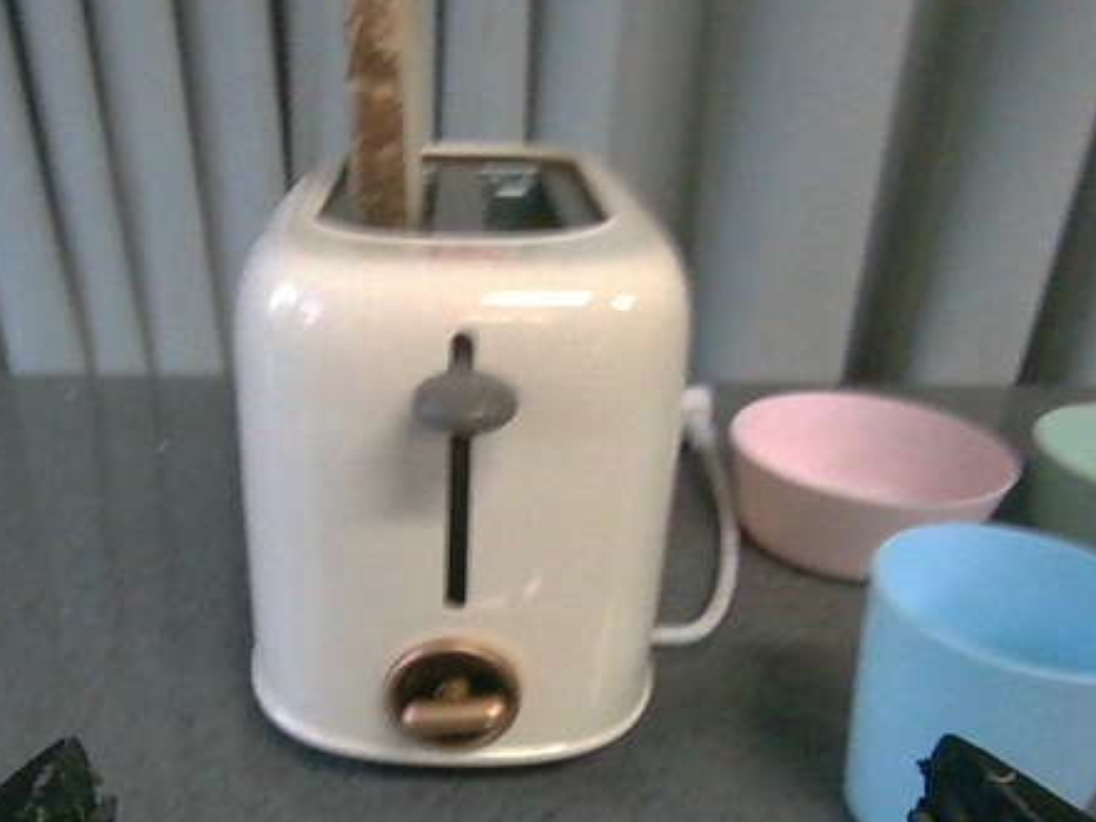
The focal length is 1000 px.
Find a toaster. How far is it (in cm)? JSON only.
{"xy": [461, 381], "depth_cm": 22.6}
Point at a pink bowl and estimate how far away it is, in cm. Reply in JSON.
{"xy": [836, 468], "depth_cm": 48.8}
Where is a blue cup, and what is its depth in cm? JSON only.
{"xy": [1025, 641], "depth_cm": 29.9}
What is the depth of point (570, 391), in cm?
24.5
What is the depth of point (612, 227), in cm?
27.3
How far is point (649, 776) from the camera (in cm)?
31.9
